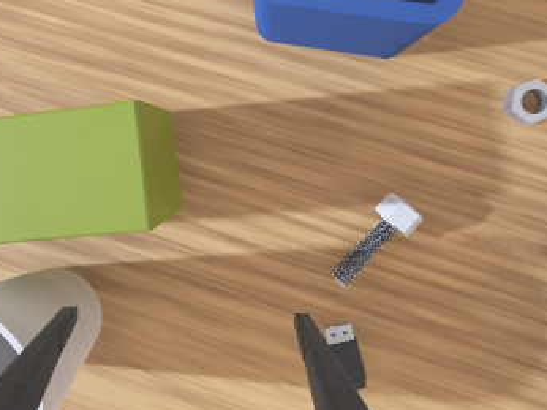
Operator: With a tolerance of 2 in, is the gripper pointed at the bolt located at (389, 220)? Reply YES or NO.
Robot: NO.
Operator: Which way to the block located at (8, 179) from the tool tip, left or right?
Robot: Left.
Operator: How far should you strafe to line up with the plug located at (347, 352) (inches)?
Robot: 3.2 in right.
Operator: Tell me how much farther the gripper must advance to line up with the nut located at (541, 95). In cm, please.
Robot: About 8.3 cm.
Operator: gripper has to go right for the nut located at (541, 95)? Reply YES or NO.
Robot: YES.
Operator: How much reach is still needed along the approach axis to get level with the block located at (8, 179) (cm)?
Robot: About 3.2 cm.
